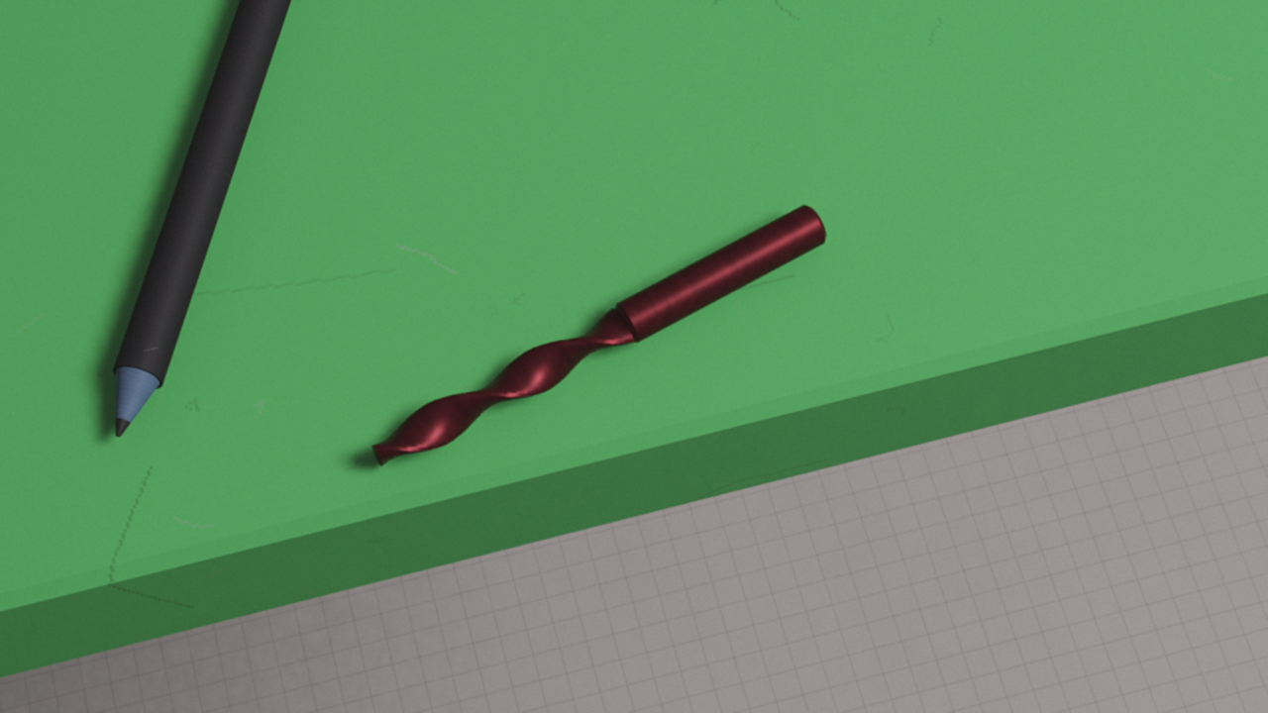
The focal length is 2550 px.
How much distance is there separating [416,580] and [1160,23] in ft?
2.763

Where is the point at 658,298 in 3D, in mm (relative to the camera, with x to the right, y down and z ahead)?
(4, -9, 391)

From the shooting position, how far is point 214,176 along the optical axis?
1.318ft

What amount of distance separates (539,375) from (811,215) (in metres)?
0.050

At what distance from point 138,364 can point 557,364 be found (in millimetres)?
64

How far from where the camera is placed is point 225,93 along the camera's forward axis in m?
0.407

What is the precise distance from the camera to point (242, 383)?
0.394 m

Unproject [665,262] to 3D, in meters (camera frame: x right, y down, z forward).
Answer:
(0.005, -0.015, 0.401)

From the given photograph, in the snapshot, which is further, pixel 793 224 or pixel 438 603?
pixel 438 603

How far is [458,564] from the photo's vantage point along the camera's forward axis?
1226 millimetres

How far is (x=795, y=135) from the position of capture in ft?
1.348

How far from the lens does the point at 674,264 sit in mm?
401

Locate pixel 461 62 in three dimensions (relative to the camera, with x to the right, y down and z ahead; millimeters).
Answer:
(-28, -48, 418)

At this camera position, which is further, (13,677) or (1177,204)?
(13,677)

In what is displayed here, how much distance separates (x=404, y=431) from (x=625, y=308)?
0.127ft

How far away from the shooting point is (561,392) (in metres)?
0.392

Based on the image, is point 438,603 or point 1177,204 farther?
point 438,603

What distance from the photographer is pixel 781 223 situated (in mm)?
396

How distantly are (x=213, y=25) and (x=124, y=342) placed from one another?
0.205ft

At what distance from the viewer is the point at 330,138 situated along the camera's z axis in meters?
0.412
